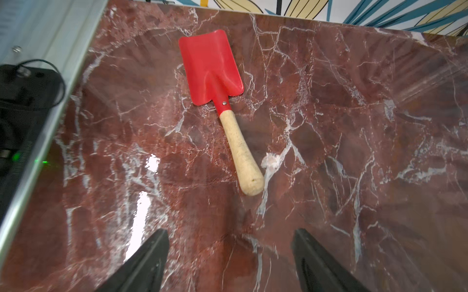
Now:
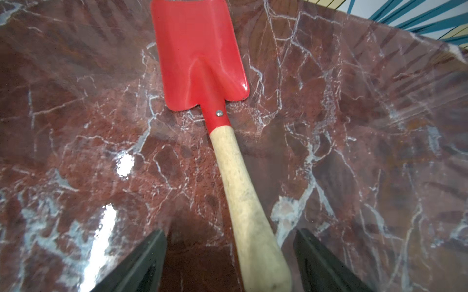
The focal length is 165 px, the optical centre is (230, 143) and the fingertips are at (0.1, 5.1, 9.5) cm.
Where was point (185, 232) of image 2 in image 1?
[209, 174]
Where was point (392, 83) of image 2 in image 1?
[356, 70]
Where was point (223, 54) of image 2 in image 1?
[225, 65]
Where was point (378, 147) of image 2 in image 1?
[341, 118]
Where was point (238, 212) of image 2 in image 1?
[236, 152]
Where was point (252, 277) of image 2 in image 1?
[243, 179]
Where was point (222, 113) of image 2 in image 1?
[226, 102]
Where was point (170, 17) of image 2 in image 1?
[190, 47]
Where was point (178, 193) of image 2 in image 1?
[203, 153]
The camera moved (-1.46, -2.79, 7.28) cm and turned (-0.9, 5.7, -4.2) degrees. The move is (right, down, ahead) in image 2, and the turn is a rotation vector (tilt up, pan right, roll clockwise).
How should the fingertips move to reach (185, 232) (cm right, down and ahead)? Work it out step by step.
Same point in image 1: (209, 174)
Lens distortion: small
With the camera's turn undone = (209, 174) rotated by (0.9, -5.7, 4.2) degrees = (190, 170)
Parallax in y = 170 - 232 = -62 px
Pixels from centre = 170 - 143 = 27 px
Depth = (focal length × move down - pixels from centre × move ahead) / parallax = (165 × (-2.79) - 27 × 7.28) / (-62) = (-460.35 - 196.56) / (-62) = -656.91 / (-62) = 10.6 cm
Right of the camera ≈ -2.9 cm
Down from the camera ≈ 5.4 cm
From the fingertips = (right, down, depth) - fingertips = (-2.9, 5.4, 10.6) - (0.1, 5.1, 9.5) = (-3.0, 0.3, 1.1) cm
Would the fingertips close on that exact spot? maybe
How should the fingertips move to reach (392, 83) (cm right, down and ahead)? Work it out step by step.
Same point in image 1: (356, 70)
Lens distortion: small
With the camera's turn undone = (356, 70) rotated by (0.9, -5.7, 4.2) degrees = (337, 80)
Parallax in x = 337 - 392 = -55 px
Pixels from centre = 337 - 230 = 107 px
Depth = (focal length × move right - pixels from centre × move ahead) / parallax = (165 × (-1.46) - 107 × 7.28) / (-55) = (-240.9 - 778.96) / (-55) = -1019.86 / (-55) = 18.5 cm
Right of the camera ≈ 18.4 cm
Down from the camera ≈ -6.4 cm
From the fingertips = (right, down, depth) - fingertips = (18.4, -6.4, 18.5) - (0.1, 5.1, 9.5) = (18.3, -11.5, 9.0) cm
Would the fingertips close on that exact spot? no
